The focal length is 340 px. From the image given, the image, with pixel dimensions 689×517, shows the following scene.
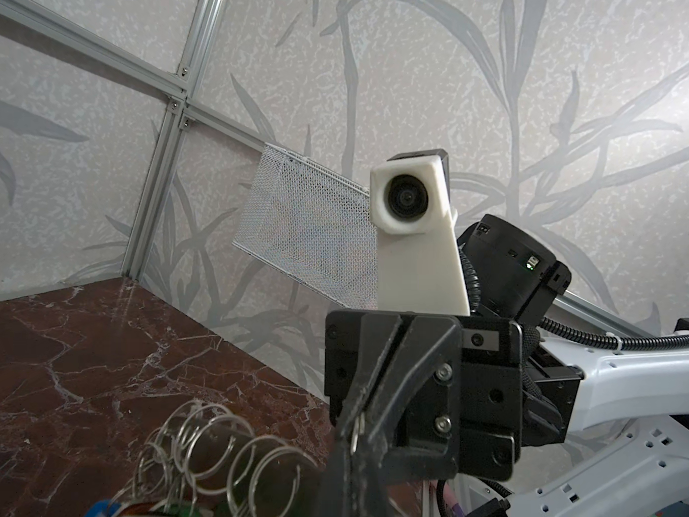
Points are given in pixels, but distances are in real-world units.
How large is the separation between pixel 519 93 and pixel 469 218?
212mm

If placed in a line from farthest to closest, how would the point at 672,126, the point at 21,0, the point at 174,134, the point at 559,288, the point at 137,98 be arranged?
the point at 174,134, the point at 137,98, the point at 672,126, the point at 21,0, the point at 559,288

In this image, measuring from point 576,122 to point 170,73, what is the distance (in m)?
0.742

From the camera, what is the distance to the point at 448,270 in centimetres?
17.5

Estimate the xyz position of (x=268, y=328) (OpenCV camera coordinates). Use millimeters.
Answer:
(-164, 145, 743)

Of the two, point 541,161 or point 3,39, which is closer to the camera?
point 3,39

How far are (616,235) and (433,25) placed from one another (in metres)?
0.461

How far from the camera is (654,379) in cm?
27.1

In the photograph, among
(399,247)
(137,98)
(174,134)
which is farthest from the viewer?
(174,134)

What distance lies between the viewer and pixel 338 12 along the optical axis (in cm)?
64.3

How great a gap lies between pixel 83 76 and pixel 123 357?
0.414 m

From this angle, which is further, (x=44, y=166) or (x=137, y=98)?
(x=137, y=98)

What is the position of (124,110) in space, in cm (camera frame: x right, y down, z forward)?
(-39.7, -24.7, 63.0)

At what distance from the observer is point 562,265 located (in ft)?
0.772

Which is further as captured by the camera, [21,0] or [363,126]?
[363,126]

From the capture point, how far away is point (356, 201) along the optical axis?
0.636m

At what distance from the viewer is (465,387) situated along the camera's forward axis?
0.164 meters

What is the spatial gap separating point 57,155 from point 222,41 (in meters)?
0.361

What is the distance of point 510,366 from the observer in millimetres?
162

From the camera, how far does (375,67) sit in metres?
0.636

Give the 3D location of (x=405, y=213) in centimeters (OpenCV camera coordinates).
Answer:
(3.0, -2.0, 16.7)

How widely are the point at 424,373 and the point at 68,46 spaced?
2.060 ft

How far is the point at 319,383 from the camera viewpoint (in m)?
0.726
